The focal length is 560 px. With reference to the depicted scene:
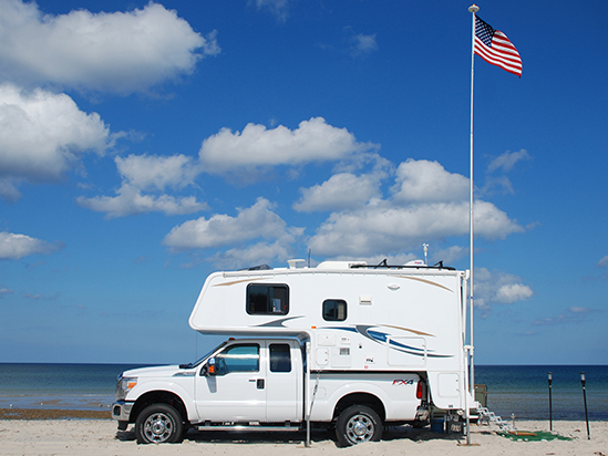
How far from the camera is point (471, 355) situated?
1013 centimetres

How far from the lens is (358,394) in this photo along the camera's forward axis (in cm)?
981

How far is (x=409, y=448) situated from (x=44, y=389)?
35.9 metres

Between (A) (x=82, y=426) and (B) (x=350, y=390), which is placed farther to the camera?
(A) (x=82, y=426)

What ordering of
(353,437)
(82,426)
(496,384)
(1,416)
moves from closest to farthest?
1. (353,437)
2. (82,426)
3. (1,416)
4. (496,384)

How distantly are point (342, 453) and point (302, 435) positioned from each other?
1.94m

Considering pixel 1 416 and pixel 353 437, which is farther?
pixel 1 416

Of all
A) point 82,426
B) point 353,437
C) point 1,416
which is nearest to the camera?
point 353,437

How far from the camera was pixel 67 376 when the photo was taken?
216 ft

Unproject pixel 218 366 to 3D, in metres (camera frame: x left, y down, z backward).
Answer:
(1.48, 2.43, -9.75)

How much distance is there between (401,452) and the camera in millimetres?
9022

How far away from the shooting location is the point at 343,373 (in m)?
9.80

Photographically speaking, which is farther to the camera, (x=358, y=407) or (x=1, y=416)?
(x=1, y=416)

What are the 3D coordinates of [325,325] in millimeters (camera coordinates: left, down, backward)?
(-372, 1728, -9782)

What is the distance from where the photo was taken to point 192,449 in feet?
30.3

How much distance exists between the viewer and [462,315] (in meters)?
10.0

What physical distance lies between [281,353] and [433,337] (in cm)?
271

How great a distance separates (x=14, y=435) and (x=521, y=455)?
948 centimetres

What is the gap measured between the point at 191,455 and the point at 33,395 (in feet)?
85.4

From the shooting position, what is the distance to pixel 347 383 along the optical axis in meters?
9.75

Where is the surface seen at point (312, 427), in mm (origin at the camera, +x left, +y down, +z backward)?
(-159, 3550, -9872)

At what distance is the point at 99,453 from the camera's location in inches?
358

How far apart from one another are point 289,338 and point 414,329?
223cm
